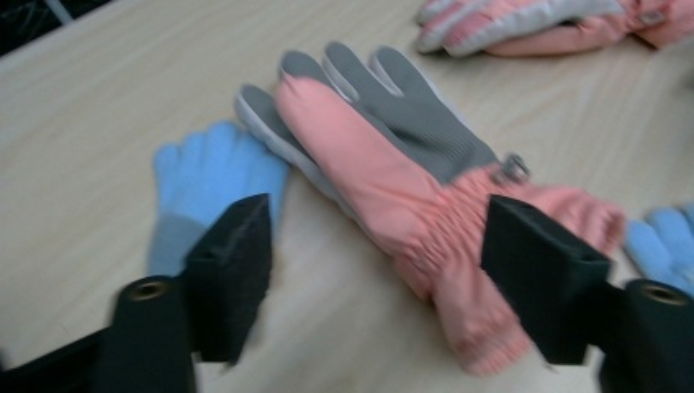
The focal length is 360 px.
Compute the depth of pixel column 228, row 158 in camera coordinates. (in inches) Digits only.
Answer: 8.4
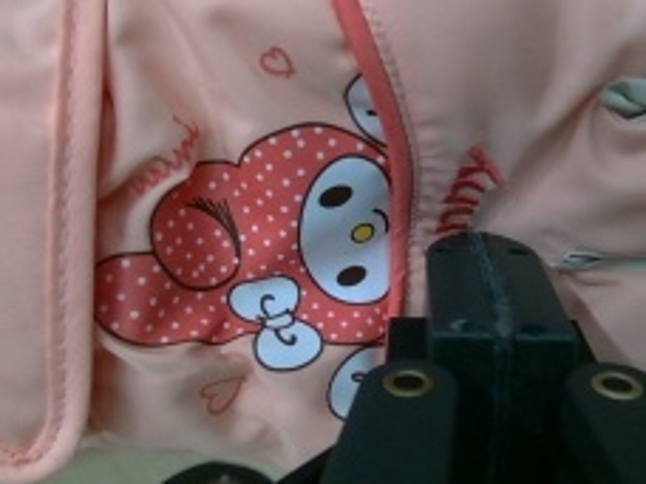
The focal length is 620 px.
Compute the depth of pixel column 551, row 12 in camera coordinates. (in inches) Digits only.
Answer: 2.9
